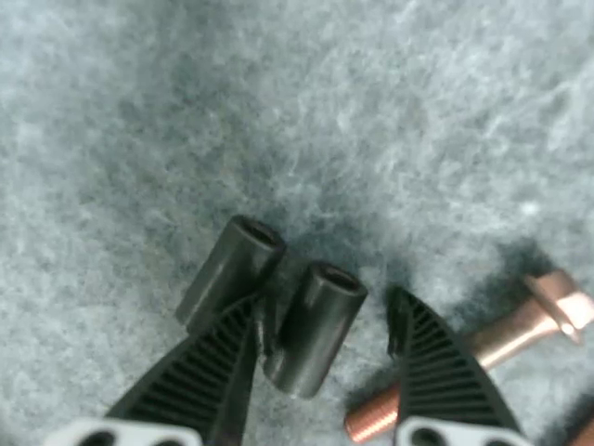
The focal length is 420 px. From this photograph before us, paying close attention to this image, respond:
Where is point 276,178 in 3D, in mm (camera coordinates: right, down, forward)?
(-7, -10, 94)

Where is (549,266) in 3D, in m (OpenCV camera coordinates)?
(0.051, 0.009, 0.089)

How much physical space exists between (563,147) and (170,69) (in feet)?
0.274

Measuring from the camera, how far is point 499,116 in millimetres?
84

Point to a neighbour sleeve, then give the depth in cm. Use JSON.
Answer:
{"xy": [230, 268], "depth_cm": 8.7}

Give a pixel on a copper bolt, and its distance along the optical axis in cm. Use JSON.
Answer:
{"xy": [506, 339], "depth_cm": 8.7}

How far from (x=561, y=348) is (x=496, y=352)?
17mm

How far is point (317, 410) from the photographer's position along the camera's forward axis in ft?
0.347

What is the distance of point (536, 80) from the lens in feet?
0.269

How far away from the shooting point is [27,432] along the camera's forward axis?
122 millimetres

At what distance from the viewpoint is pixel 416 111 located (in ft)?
0.283

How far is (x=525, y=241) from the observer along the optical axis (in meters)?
0.088

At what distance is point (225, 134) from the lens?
0.093 metres

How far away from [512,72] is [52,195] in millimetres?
107

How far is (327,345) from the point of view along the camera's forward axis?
0.286ft

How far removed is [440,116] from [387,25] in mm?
21
